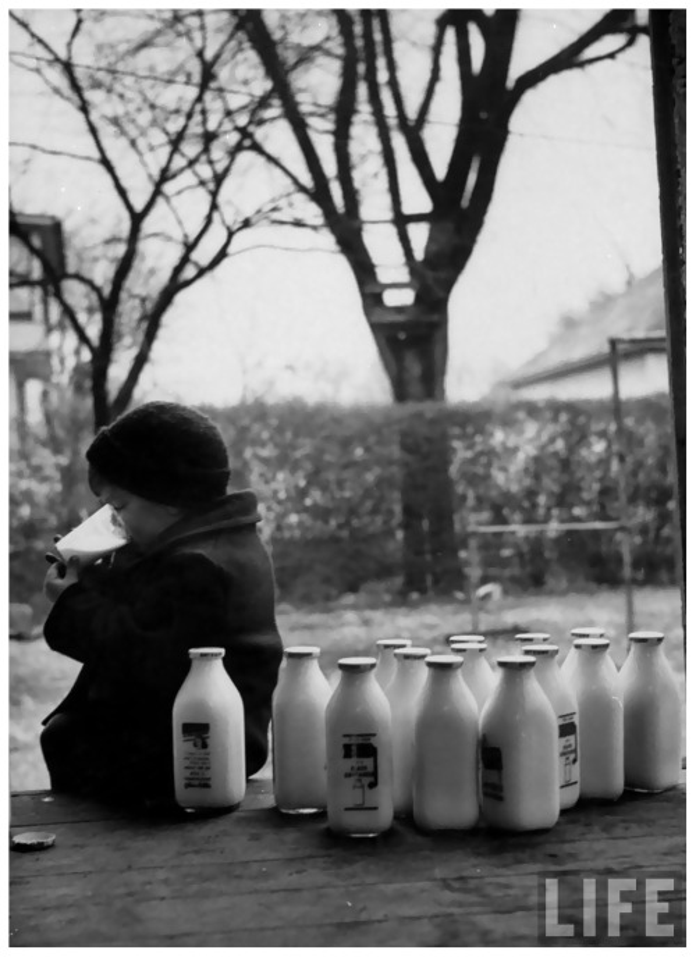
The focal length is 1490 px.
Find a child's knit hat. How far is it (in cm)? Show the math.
Pixel: (162, 455)
Edges: (91, 445), (228, 465)
Apparent size = √((228 - 91)² + (465 - 445)²) = 138 px
Actual size ≈ 19.9 cm
Distance = focal length · actual size / apparent size = 1490 · 19.9 / 138 = 214.9 cm
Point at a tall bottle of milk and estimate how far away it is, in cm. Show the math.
Pixel: (358, 753)
Edges: (357, 658), (361, 836)
Apparent size = √((361 - 357)² + (836 - 658)²) = 178 px
Actual size ≈ 22.1 cm
Distance = focal length · actual size / apparent size = 1490 · 22.1 / 178 = 185.0 cm
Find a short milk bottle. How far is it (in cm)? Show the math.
Pixel: (446, 750)
Edges: (446, 655), (446, 828)
Apparent size = 828 - 655 = 173 px
Actual size ≈ 21.5 cm
Distance = focal length · actual size / apparent size = 1490 · 21.5 / 173 = 185.2 cm
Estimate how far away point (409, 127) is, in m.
2.320
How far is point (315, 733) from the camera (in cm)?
195.8
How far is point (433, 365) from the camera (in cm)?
237.7
